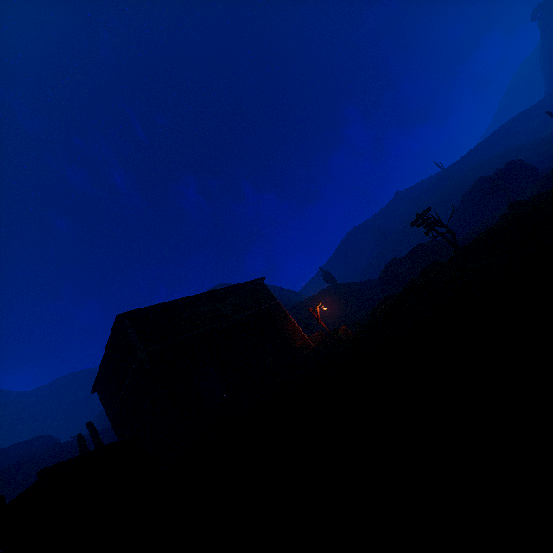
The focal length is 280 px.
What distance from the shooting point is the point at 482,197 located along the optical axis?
1490 inches

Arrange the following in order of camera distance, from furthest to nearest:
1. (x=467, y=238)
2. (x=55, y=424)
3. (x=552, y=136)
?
(x=55, y=424) > (x=552, y=136) > (x=467, y=238)

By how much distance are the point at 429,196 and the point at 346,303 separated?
6100 centimetres

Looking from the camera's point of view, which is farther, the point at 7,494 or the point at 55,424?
the point at 55,424

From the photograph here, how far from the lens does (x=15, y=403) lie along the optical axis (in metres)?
77.4

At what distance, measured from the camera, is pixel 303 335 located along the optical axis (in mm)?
18984

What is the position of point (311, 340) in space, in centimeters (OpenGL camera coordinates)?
(243, -446, -1917)

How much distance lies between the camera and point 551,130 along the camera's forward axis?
67125mm

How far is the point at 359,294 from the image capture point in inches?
1501

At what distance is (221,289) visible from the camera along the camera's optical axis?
17641mm

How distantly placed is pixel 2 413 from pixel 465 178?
12524cm

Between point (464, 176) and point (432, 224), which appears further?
point (464, 176)

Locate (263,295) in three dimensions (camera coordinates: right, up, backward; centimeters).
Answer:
(-95, -138, -1959)

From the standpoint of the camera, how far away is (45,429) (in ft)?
225

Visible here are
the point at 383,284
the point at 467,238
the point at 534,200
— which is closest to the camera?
the point at 534,200

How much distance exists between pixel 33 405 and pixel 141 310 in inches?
3863

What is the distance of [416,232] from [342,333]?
1998 inches

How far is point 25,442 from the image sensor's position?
144ft

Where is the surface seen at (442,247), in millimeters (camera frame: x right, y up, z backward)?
(17361, 3021, -28859)

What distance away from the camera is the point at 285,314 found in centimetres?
1945

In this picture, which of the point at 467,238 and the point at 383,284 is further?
the point at 383,284

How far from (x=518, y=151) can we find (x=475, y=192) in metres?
28.7

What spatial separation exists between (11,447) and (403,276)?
6167cm
